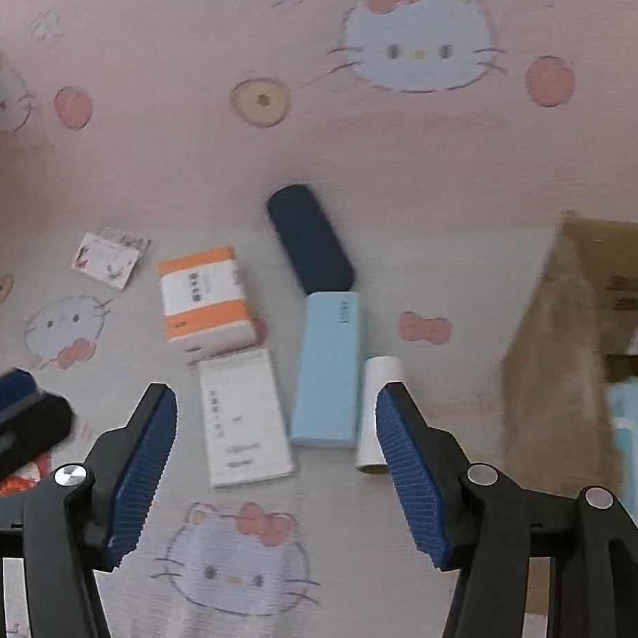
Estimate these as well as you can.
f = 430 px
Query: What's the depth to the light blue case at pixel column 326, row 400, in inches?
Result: Close to 14.3 in.
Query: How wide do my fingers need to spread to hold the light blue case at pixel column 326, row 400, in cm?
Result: That'd be about 5.5 cm.
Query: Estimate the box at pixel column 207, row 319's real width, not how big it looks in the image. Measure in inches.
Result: That'd be about 3.3 in.
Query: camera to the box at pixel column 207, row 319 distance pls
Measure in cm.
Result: Somewhere near 41.4 cm.
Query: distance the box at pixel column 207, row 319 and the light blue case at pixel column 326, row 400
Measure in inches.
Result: Roughly 5.5 in in a straight line.
